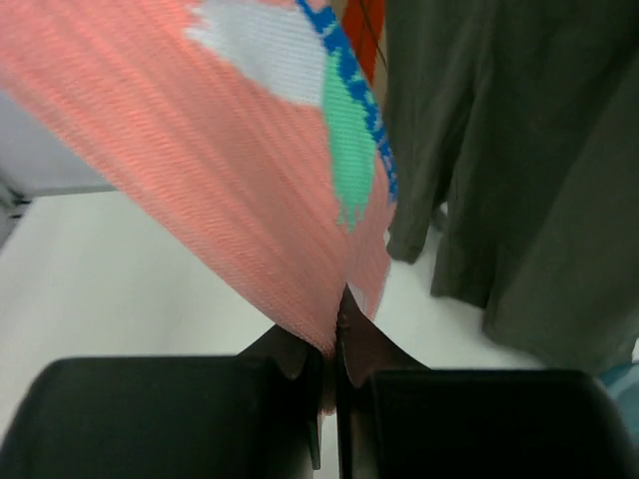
**Question:** Give me the depth of the spot at pixel 603,141.
**Answer:** 8.4 inches

**Question:** The spot at pixel 544,315 — depth?
**Answer:** 12.0 inches

**Question:** Distance of the spot at pixel 97,18 from the lens?
**Answer:** 2.4 inches

**Question:** Find the distance between the spot at pixel 23,263 and the camera.
**Answer:** 19.2 inches

**Question:** How far is the spot at pixel 323,278 from me, looking through this camera?
**Answer:** 3.9 inches

**Question:** Looking from the camera, how much further away is the spot at pixel 10,257 than the spot at pixel 401,239?
**Answer:** 2.6 inches

